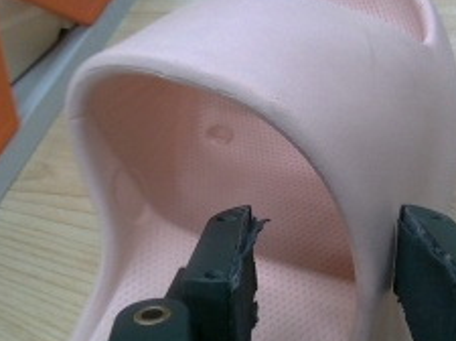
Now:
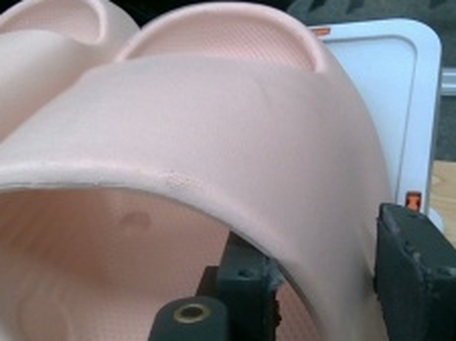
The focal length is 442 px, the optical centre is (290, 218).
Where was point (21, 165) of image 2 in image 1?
moved
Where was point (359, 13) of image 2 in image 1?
out of view
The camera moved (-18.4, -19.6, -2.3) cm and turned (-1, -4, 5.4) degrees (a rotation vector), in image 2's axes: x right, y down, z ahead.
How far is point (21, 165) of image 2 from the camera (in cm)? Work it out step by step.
Match in image 1: it moved, so can't triangulate
Depth ~ 8.1 cm
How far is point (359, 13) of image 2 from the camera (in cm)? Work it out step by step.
Match in image 1: out of view, so can't triangulate
Depth ~ 142.1 cm
